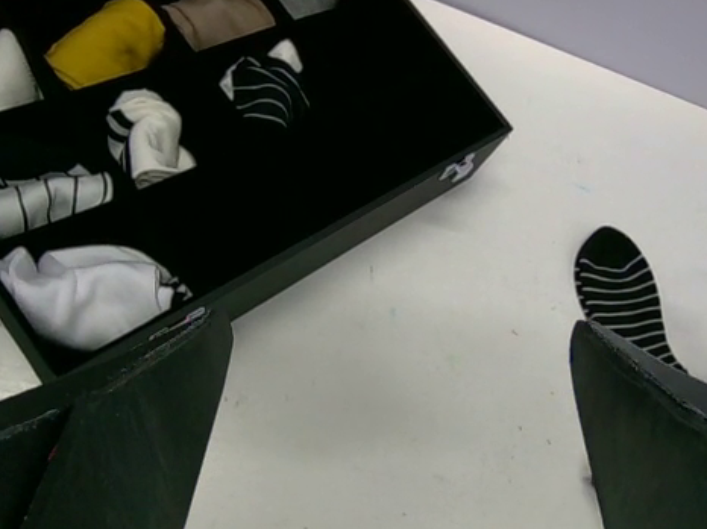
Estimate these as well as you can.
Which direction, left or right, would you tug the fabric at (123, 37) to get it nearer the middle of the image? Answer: right
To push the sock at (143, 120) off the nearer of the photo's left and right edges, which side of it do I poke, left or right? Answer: right
